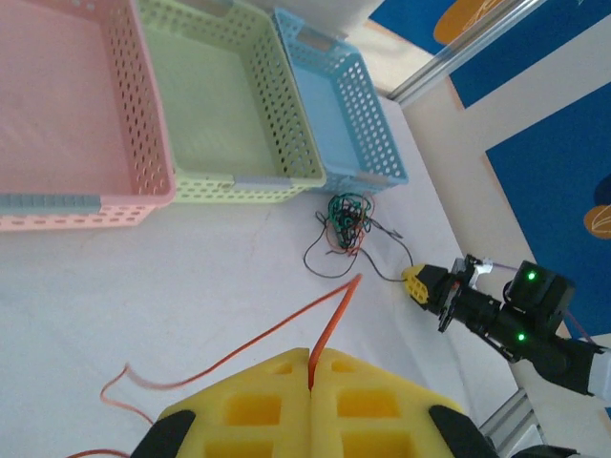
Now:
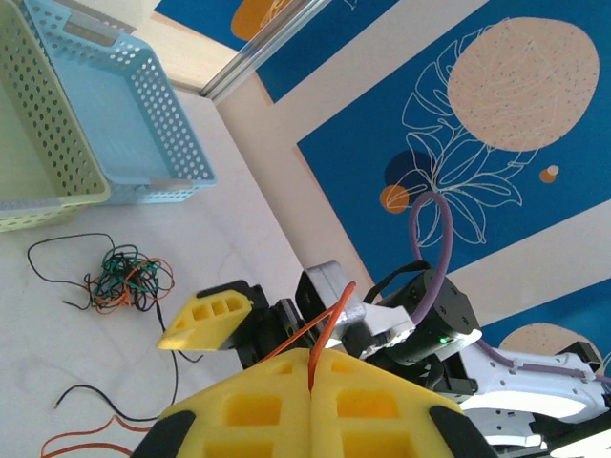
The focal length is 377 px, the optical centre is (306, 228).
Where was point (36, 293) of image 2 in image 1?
[259, 258]
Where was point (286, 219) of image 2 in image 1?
[461, 230]
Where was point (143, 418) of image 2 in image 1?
hidden
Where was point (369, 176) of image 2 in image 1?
[573, 194]
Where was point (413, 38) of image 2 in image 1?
out of view
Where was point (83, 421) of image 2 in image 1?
hidden
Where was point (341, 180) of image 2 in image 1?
[534, 195]
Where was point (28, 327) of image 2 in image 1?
[252, 285]
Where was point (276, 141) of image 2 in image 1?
[461, 148]
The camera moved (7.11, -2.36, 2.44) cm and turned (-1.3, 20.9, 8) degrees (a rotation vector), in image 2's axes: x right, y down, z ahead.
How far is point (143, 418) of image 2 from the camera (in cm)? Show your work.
Match in image 1: hidden, so can't triangulate
Estimated depth ≈ 42.3 cm
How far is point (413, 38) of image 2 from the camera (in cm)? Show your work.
Match in image 1: out of view, so can't triangulate
Estimated depth ≈ 74.7 cm
